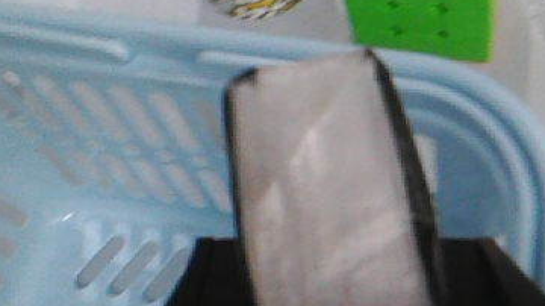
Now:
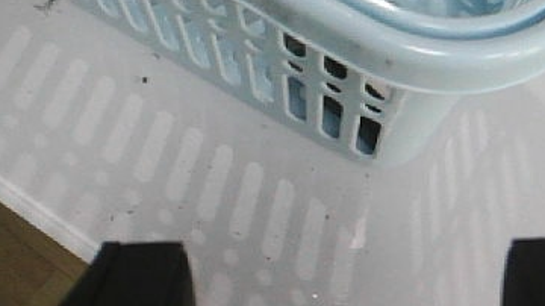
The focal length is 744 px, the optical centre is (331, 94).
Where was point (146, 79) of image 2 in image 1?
out of view
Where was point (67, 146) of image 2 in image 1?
out of view
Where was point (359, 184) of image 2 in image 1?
out of view
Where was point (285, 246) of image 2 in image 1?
out of view
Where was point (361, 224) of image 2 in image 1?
out of view
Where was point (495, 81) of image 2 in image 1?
out of view
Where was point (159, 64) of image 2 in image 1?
out of view
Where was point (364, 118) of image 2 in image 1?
out of view
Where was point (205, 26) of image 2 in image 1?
out of view
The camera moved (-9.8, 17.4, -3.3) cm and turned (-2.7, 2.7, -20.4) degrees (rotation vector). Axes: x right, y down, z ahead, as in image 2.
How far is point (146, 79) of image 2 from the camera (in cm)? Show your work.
Match in image 1: out of view, so can't triangulate
Depth ≈ 41.4 cm
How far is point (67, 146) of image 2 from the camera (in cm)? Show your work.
Match in image 1: out of view, so can't triangulate
Depth ≈ 39.4 cm
